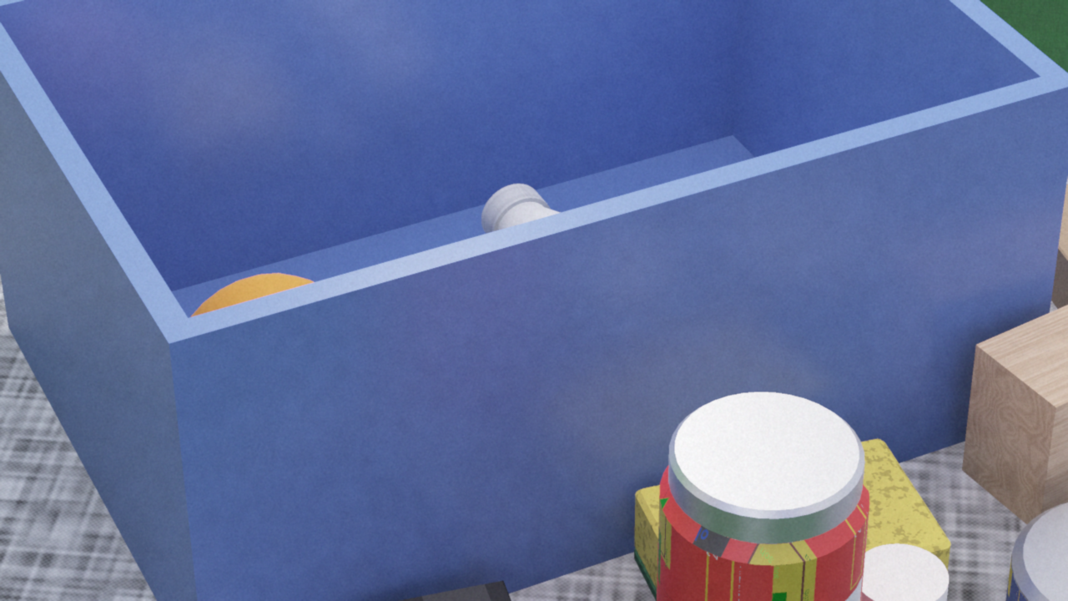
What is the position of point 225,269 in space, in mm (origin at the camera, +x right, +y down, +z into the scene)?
(-142, -14, 1253)

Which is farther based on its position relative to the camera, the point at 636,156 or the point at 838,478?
the point at 636,156

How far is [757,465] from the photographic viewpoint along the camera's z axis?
912 mm

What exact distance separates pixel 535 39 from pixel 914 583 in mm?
368

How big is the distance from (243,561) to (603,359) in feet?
0.514

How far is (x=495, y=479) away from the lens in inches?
41.25

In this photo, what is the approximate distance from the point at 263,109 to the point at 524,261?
0.260 meters

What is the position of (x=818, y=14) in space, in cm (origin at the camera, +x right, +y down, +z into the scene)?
(12.9, -13.0, 123.3)

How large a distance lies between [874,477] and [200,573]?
27.3 centimetres

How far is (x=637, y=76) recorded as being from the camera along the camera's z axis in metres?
1.300

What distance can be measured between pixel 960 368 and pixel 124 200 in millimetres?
375

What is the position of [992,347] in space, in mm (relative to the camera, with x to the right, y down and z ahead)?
(187, 19, 1104)

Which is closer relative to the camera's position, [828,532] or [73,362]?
[828,532]

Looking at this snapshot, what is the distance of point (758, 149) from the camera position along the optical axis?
1.326m

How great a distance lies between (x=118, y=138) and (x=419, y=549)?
25.7cm

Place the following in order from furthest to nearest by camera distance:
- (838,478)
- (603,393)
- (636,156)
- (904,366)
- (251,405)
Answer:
(636,156), (904,366), (603,393), (251,405), (838,478)

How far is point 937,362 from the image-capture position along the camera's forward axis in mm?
1125

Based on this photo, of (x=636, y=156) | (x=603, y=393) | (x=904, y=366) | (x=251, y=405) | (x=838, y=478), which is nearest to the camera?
(x=838, y=478)

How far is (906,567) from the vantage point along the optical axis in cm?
101.4

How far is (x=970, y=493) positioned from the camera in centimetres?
113.3

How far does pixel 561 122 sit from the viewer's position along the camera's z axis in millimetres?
1295

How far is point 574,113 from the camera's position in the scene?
1.295m

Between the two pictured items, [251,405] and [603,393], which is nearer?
[251,405]
